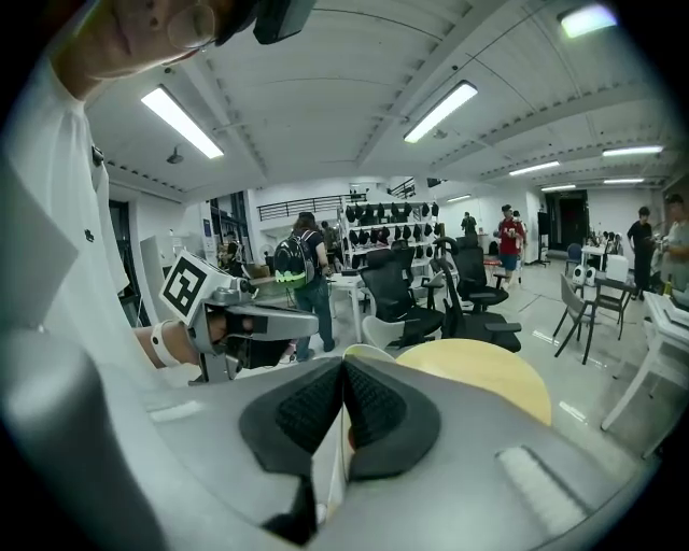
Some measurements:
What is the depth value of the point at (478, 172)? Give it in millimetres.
3236 millimetres
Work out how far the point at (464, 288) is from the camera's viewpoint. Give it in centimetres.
164.7 centimetres
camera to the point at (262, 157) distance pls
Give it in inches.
84.8 inches
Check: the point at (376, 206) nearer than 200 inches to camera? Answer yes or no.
yes
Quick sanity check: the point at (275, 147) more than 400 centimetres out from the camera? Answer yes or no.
no
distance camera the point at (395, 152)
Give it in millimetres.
2599 millimetres
